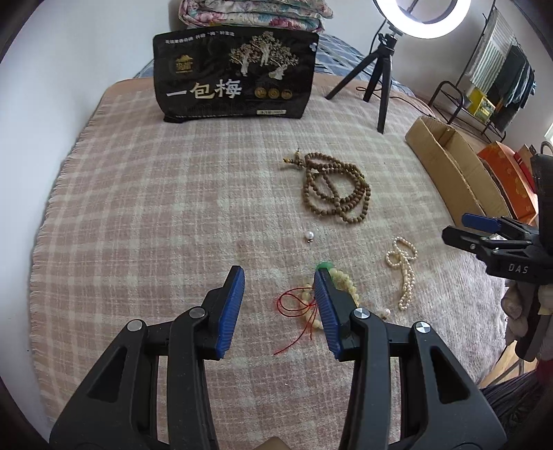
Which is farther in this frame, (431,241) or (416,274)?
(431,241)

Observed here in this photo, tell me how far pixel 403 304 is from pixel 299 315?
4.68 inches

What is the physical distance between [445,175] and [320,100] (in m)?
0.278

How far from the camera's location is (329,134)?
12.41 inches

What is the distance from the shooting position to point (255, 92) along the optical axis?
0.277 meters

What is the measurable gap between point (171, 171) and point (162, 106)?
0.125 metres

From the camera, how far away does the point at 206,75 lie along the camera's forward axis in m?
0.241

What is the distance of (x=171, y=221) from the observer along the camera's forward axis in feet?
0.661

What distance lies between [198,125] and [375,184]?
0.273 metres

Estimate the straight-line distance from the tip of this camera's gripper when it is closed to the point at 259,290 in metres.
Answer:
0.062

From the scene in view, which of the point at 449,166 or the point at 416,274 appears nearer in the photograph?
the point at 416,274

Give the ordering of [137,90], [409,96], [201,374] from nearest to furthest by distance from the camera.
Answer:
[201,374], [137,90], [409,96]

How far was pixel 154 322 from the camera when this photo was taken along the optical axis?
150 millimetres

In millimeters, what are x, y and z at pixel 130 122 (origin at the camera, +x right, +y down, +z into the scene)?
(-253, -164, 274)

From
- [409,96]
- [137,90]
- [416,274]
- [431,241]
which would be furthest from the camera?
[409,96]

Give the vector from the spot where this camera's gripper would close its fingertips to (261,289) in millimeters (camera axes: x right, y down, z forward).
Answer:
(-14, 29, 52)

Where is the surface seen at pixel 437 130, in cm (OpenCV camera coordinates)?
(35.4, -19.4, 34.2)

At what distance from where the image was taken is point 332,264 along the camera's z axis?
0.666ft

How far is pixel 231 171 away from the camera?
9.68 inches

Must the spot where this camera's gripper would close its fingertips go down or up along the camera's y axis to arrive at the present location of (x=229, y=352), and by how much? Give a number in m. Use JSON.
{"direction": "down", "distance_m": 0.079}

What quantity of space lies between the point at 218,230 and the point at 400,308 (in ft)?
0.691

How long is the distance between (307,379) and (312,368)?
1.1cm

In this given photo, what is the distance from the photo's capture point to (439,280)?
21.0 centimetres

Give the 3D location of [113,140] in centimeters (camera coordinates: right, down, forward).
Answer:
(-26.3, -12.5, 24.9)

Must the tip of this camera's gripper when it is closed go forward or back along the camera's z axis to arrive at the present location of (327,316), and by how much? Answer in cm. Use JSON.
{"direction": "back", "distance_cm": 5.0}

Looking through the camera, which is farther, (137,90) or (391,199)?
(137,90)

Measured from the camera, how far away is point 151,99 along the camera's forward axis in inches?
12.44
